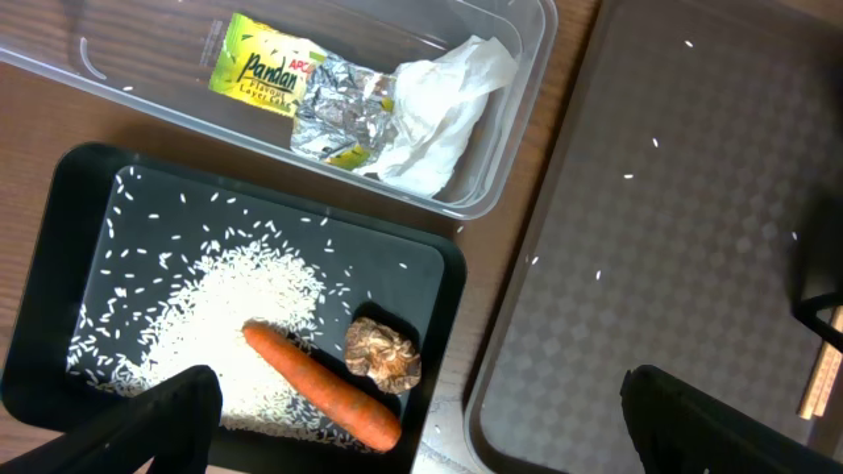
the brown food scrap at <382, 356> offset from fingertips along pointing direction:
0.165m
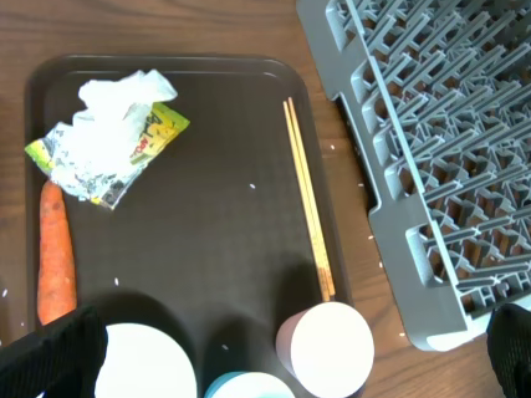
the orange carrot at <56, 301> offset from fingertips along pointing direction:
0.188m
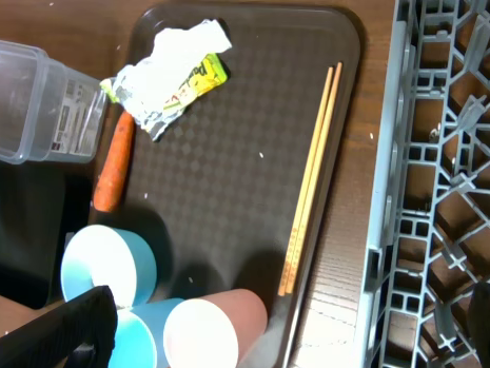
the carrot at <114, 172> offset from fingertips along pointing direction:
0.319m
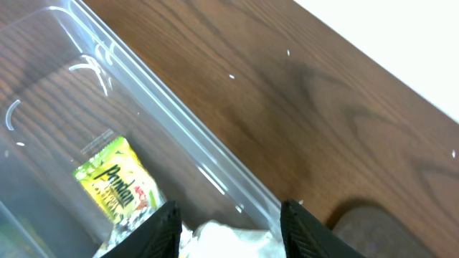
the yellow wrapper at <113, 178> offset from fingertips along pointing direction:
0.105m
